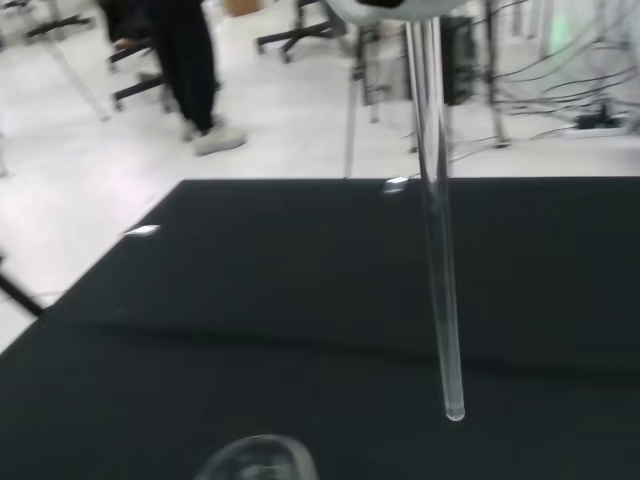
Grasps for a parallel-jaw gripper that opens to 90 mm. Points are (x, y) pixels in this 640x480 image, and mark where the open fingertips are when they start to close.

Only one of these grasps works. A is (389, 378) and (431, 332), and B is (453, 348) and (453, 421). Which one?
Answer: B

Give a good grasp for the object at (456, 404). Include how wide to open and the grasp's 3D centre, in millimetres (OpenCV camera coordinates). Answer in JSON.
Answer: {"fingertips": [[441, 310], [457, 440]], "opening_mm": 76, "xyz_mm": [54, 54, 262]}

